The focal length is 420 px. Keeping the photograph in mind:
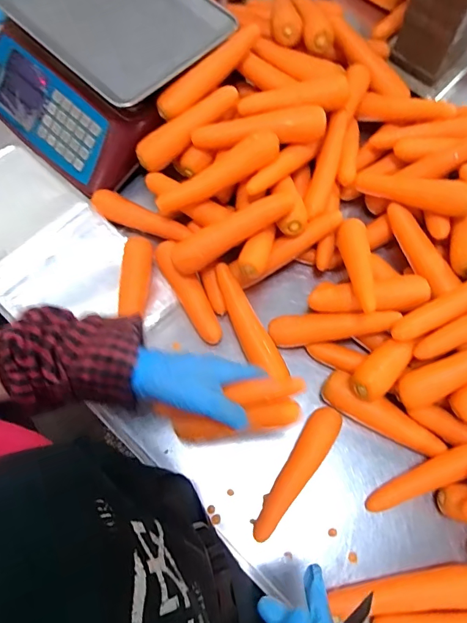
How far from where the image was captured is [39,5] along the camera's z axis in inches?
28.04

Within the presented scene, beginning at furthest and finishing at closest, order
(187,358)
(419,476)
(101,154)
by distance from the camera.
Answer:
1. (101,154)
2. (419,476)
3. (187,358)

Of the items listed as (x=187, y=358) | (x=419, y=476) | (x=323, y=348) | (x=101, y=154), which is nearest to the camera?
(x=187, y=358)

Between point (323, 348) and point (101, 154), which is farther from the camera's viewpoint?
point (101, 154)

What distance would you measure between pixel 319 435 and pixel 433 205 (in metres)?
0.35

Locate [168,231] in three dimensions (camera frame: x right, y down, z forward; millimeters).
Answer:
(-93, -114, 632)

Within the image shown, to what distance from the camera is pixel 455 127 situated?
1.995ft

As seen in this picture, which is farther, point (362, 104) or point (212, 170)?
point (362, 104)

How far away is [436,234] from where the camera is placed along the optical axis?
1.887ft

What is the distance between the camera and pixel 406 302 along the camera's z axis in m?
0.53

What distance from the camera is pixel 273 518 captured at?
49.6 centimetres

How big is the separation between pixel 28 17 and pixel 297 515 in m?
0.84

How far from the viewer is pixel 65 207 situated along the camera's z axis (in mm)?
662

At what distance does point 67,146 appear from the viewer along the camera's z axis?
2.243 ft

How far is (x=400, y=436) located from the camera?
1.720 ft

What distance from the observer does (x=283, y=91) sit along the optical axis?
0.61 meters

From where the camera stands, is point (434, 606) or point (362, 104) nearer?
point (434, 606)

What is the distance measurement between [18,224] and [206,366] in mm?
424

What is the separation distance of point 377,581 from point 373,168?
1.894ft

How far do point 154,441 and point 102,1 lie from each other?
2.277 ft

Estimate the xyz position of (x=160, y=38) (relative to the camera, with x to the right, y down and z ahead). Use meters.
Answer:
(-0.115, -0.439, 0.720)

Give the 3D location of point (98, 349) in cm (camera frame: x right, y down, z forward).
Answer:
(-12.2, 3.5, 39.0)

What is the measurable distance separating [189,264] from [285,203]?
0.486 ft
